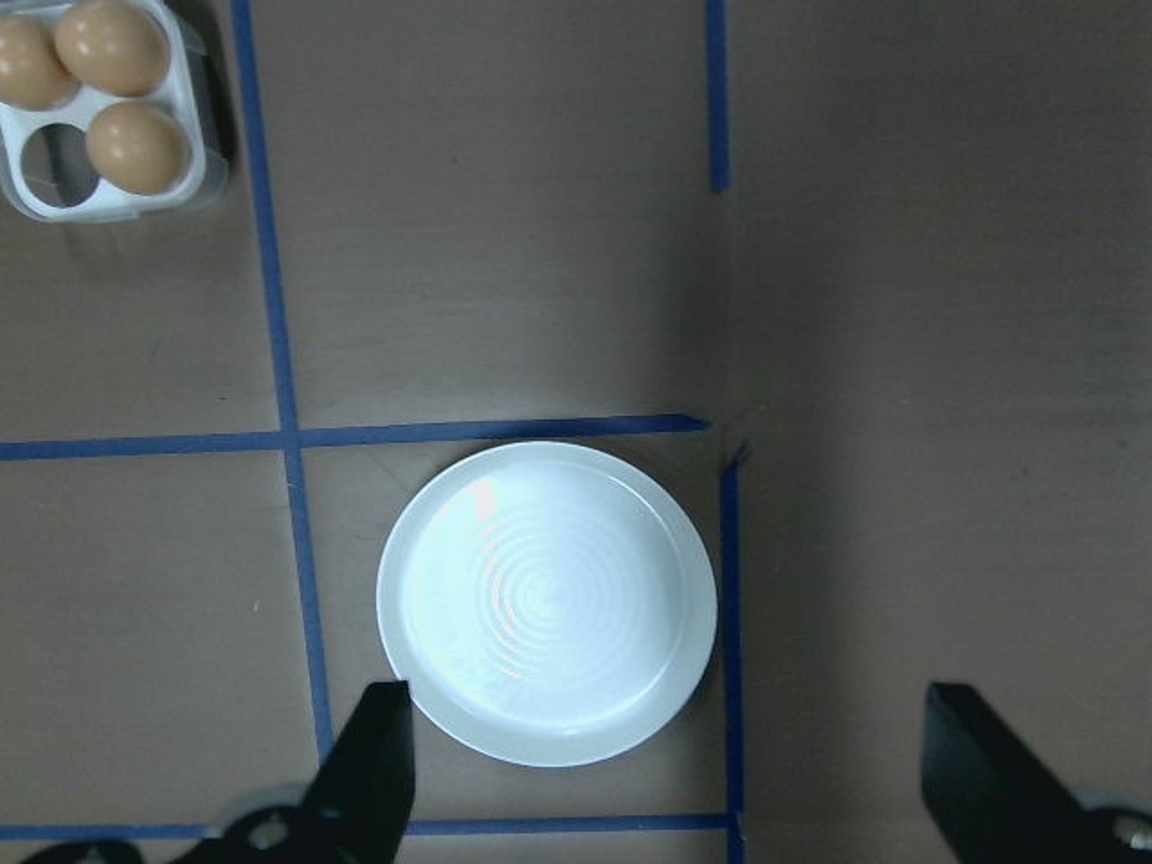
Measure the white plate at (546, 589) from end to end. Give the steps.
True size ~ 18.3 cm
Edge pixels: (378, 603), (715, 603)
Size in pixels = 715 - 378 = 337 px
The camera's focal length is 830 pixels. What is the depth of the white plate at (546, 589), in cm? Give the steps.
Depth = focal length * true size / size in pixels = 830 * 18.3 / 337 = 45.1 cm
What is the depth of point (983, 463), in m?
0.444
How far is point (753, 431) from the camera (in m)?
0.446
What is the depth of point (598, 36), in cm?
41.4
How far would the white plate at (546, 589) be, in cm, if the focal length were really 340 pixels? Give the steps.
Depth = focal length * true size / size in pixels = 340 * 18.3 / 337 = 18.5 cm
